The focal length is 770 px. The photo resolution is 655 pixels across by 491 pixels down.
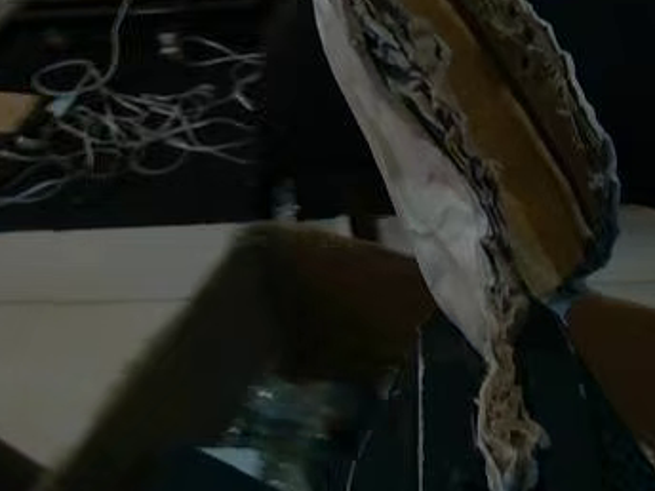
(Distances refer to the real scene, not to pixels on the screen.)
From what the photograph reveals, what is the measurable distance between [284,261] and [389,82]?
1.625 feet

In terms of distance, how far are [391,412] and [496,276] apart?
0.019 metres

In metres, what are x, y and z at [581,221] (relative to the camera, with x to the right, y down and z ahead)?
(0.032, -0.003, 0.095)

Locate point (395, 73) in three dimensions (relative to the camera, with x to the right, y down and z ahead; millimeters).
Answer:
(8, -21, 94)

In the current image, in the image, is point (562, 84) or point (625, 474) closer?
point (625, 474)

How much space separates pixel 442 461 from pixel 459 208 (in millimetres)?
30

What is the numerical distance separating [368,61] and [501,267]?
30mm

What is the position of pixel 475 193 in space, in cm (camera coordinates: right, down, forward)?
(1.7, -0.6, 9.0)

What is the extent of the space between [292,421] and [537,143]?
51.7cm

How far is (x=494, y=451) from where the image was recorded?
0.238 ft

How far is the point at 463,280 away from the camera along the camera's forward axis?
0.088 meters

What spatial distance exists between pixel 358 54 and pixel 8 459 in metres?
0.675

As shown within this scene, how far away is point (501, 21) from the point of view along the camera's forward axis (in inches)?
3.86

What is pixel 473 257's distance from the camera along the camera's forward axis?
0.287 feet

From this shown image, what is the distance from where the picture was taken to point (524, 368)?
80 mm

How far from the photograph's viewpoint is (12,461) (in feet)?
2.252

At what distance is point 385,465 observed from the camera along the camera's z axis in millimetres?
74

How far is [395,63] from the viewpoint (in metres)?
0.095

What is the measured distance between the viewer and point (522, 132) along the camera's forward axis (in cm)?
9.5

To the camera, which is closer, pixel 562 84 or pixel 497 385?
pixel 497 385
